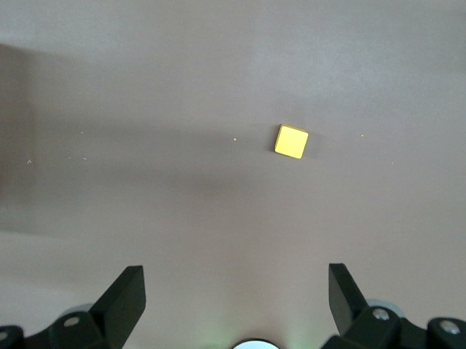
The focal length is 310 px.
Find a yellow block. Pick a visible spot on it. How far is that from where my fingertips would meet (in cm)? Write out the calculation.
Where the fingertips would meet: at (237, 270), depth ≈ 16.4 cm
Yellow block: at (290, 143), depth ≈ 57.1 cm
Ahead = object depth - fingertip depth = 57.1 - 16.4 = 40.7 cm
Right of the fingertips ≈ 7.1 cm
Down from the fingertips ≈ -8.3 cm
Distance = sqrt(ahead^2 + right^2 + down^2) = sqrt(40.7^2 + 7.1^2 + (-8.3)^2) = 42.1 cm
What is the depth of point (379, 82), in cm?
58.2
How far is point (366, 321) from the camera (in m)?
0.102
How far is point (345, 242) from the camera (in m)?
0.649
